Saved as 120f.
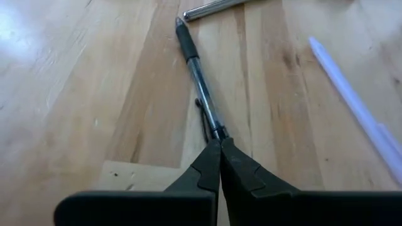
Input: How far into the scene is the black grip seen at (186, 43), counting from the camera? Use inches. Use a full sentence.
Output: Looking through the camera, the black grip seen at (186, 43) is about 6.5 in away.
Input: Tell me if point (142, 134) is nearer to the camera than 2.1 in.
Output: no
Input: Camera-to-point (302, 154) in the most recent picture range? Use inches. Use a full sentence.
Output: Measured from the camera, point (302, 154) in the most recent picture is 5.2 in away.
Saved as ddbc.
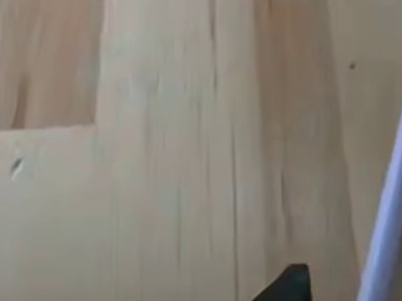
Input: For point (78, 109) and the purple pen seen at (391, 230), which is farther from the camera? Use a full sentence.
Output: Comparing the purple pen seen at (391, 230) and point (78, 109), the more distant object is point (78, 109).
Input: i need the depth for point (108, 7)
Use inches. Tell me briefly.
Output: The z-distance from the camera to point (108, 7) is 8.8 in.
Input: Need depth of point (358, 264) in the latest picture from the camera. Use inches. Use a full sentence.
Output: The range from the camera to point (358, 264) in the latest picture is 6.3 in.
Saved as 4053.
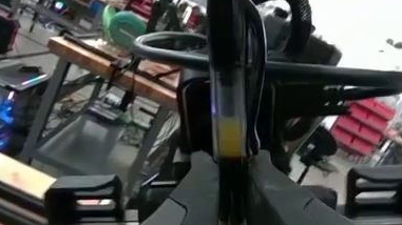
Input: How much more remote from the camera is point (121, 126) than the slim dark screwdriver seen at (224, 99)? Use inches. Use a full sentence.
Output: Point (121, 126) sits deeper in the scene than the slim dark screwdriver seen at (224, 99), by 110.2 in.
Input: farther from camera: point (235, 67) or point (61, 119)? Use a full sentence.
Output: Of point (235, 67) and point (61, 119), the one farther from the camera is point (61, 119).
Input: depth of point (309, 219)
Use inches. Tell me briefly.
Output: From the lens, point (309, 219) is about 2.6 in away.
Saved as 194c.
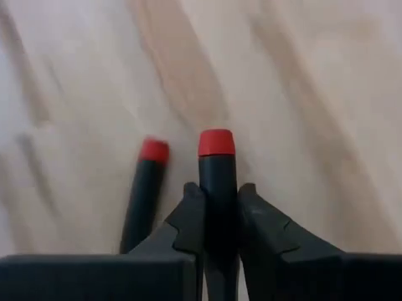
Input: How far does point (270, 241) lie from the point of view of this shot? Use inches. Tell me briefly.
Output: Looking through the camera, point (270, 241) is about 2.6 in away.
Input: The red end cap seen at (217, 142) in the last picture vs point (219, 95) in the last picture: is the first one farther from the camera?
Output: no
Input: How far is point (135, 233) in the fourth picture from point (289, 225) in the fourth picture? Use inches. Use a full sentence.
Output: The estimated distance from point (289, 225) in the fourth picture to point (135, 233) in the fourth picture is 3.2 in.
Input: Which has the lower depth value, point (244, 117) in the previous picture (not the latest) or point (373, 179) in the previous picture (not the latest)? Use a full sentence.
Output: Of point (244, 117) in the previous picture (not the latest) and point (373, 179) in the previous picture (not the latest), nearest the camera position is point (244, 117) in the previous picture (not the latest).
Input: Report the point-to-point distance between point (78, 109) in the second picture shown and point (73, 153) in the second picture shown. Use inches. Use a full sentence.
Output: Measured point to point, point (78, 109) in the second picture shown and point (73, 153) in the second picture shown are 0.7 in apart.
